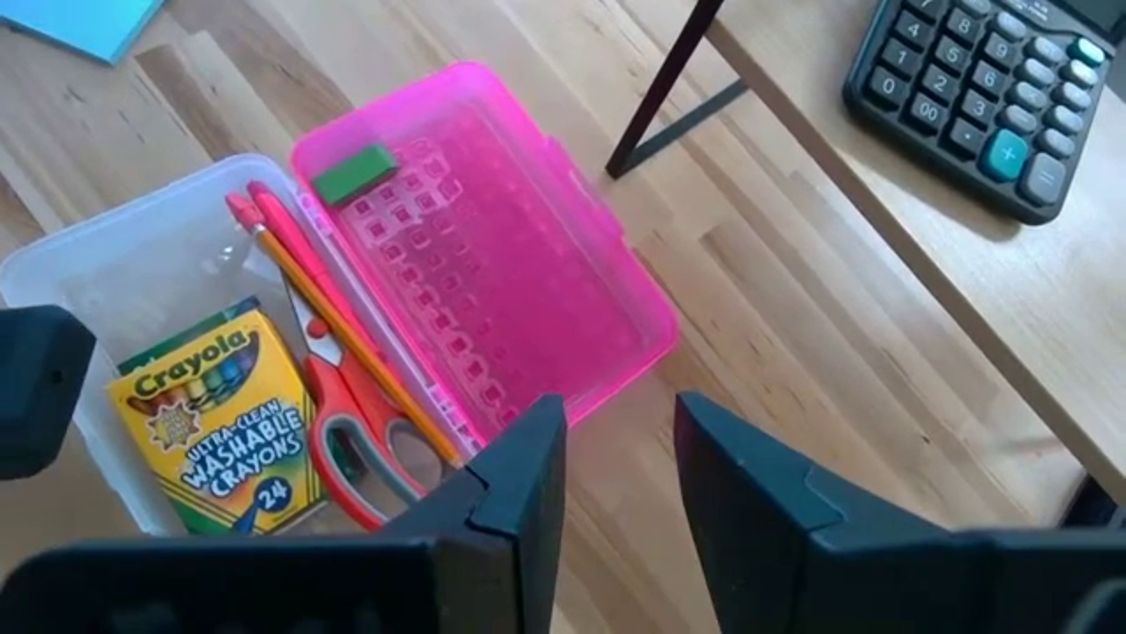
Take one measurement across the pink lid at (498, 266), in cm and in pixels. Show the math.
True size ≈ 22.0 cm
Edge pixels: (377, 100), (598, 403)
Size in pixels = sqrt((598 - 377)^2 + (403 - 100)^2) = 375 px
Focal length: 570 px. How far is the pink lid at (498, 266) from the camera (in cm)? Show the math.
Depth = focal length * true size / size in pixels = 570 * 22.0 / 375 = 33.4 cm
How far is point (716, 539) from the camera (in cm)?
8.4
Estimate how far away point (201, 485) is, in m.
0.256
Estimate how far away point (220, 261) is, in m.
0.314
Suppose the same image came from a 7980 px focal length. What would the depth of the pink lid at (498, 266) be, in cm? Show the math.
Depth = focal length * true size / size in pixels = 7980 * 22.0 / 375 = 468.2 cm
